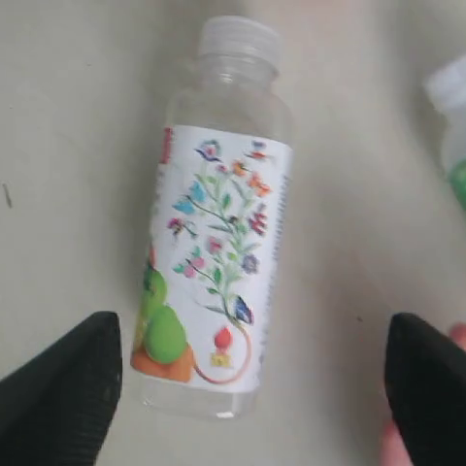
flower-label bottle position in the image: column 215, row 262
